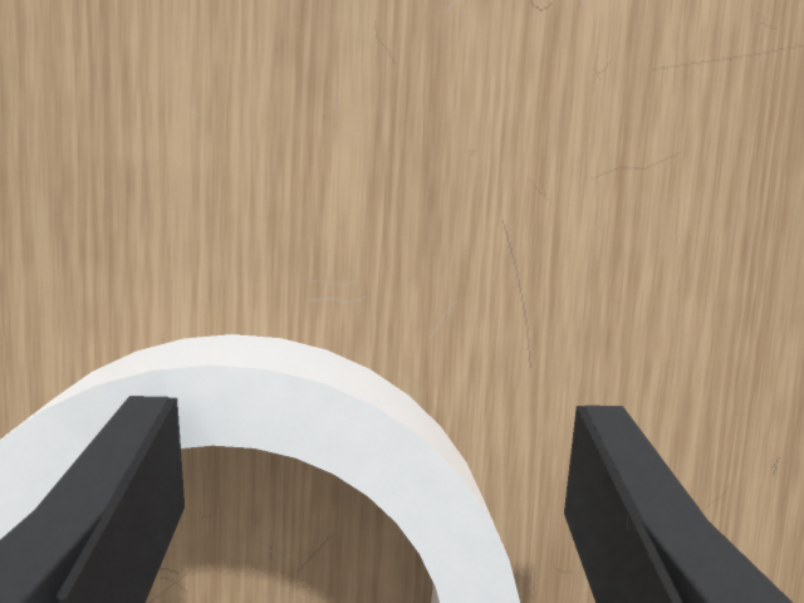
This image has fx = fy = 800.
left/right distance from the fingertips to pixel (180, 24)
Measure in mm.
left 34
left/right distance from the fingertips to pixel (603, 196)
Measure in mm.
right 42
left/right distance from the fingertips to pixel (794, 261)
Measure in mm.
right 80
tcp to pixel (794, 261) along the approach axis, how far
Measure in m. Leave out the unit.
0.036
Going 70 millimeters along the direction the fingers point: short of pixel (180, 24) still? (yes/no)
no
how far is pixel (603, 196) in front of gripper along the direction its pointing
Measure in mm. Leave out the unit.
36
